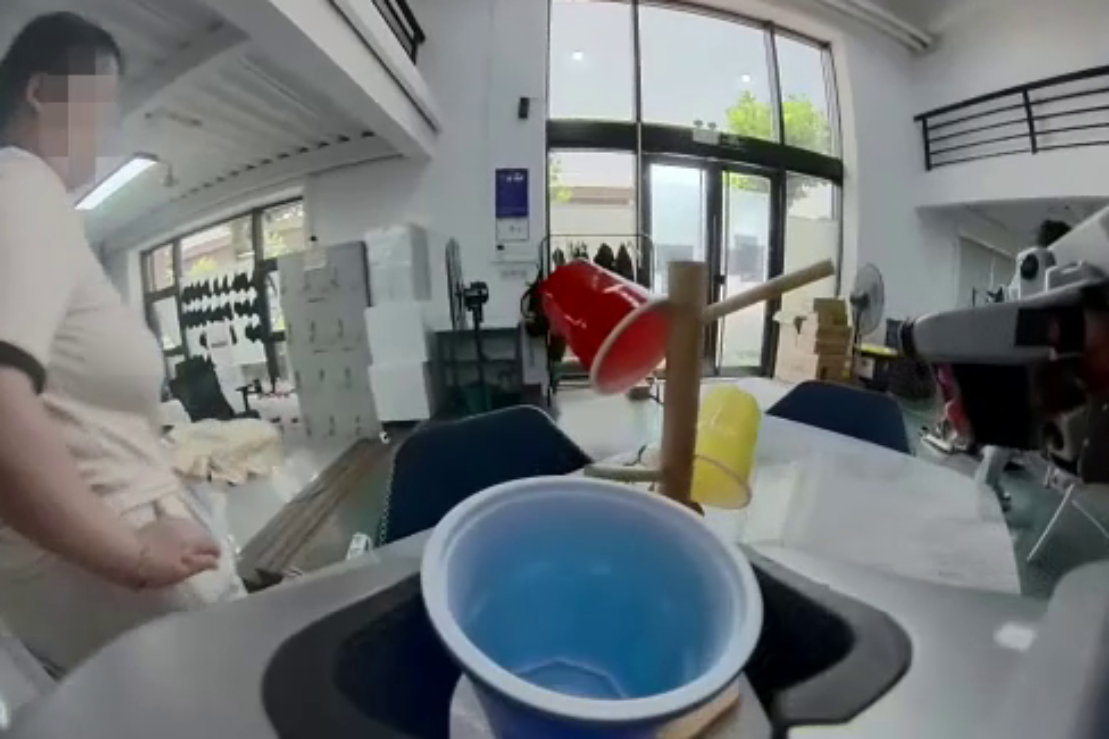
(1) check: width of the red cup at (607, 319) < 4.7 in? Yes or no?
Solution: Yes.
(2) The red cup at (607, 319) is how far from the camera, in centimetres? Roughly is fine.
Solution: About 19 cm.
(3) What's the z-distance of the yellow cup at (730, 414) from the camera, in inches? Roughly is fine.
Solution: About 9 in.
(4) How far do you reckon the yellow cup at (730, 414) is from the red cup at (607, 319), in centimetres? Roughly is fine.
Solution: About 11 cm.
